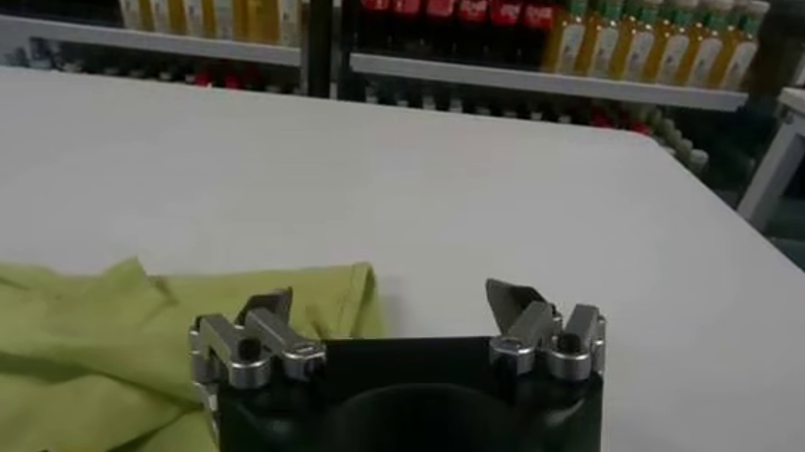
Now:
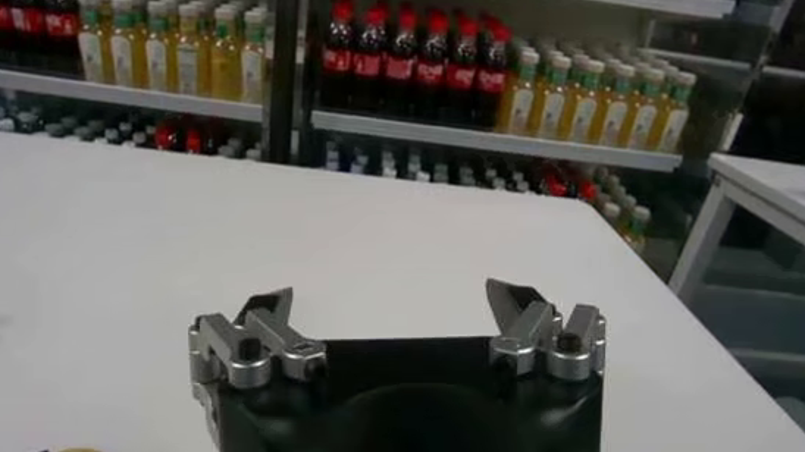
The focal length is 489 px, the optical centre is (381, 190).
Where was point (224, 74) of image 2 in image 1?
[260, 17]
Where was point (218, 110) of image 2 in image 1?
[255, 55]
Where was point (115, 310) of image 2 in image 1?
[163, 230]
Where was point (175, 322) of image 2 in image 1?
[223, 242]
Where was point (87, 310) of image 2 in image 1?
[137, 230]
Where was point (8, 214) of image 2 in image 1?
[57, 144]
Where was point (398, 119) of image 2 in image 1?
[440, 60]
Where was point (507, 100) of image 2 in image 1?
[555, 37]
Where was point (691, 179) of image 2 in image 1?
[756, 120]
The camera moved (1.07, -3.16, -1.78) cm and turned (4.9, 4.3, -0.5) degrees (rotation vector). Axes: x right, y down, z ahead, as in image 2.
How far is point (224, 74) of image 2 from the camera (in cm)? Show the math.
Match in image 1: (260, 17)
Lens distortion: small
Corrected for the turn = (260, 17) rotated by (-4.9, -4.3, 0.5) degrees = (225, 58)
Parallax in y = 58 − 74 = -16 px
Pixels from centre = 58 − 190 = -132 px
Depth = (focal length × move down − pixels from centre × move ahead) ÷ parallax = (489 × (-3.16) − (-132) × (-1.78)) ÷ (-16) = (-1545.24 − 234.96) ÷ (-16) = -1780.2 ÷ (-16) = 111.3 cm
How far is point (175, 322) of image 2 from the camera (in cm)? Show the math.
Match in image 1: (223, 242)
Lens distortion: small
Corrected for the turn = (223, 242) rotated by (-4.9, -4.3, 0.5) degrees = (178, 285)
Parallax in y = 285 − 322 = -37 px
Pixels from centre = 285 − 190 = 95 px
Depth = (focal length × move down − pixels from centre × move ahead) ÷ parallax = (489 × (-3.16) − 95 × (-1.78)) ÷ (-37) = (-1545.24 − (-169.1)) ÷ (-37) = -1376.14 ÷ (-37) = 37.2 cm
